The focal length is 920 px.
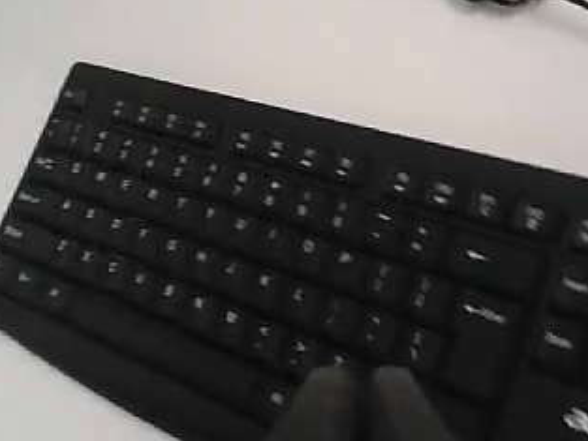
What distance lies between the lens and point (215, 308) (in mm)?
389

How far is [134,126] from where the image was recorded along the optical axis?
45.6 centimetres

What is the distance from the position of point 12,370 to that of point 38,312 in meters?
0.037

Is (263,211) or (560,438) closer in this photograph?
(560,438)

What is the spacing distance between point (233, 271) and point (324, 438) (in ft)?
0.973

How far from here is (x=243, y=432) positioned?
0.365m

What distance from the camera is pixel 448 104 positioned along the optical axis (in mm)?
388

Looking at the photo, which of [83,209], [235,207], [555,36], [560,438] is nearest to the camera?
[560,438]

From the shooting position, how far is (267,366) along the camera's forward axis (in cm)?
36.8

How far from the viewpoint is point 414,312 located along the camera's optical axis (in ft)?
1.102

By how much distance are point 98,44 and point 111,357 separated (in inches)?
7.67

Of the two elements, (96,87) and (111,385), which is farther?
(96,87)

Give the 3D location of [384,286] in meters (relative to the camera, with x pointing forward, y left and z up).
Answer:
(0.346, -0.034, -0.025)

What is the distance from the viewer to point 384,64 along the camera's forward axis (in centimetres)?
41.5

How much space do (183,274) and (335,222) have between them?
0.078 meters

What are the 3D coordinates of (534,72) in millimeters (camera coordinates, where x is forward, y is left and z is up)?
(372, -98, 60)

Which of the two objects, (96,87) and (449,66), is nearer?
(449,66)

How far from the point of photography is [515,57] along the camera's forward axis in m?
0.379

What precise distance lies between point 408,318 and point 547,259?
0.056m

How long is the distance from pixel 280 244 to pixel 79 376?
0.121 m

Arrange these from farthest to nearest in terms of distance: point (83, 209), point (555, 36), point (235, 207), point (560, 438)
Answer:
point (83, 209) > point (235, 207) > point (555, 36) > point (560, 438)

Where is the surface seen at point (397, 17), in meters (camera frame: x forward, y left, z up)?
(0.420, -0.047, 0.092)

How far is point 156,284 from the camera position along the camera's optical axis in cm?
41.2
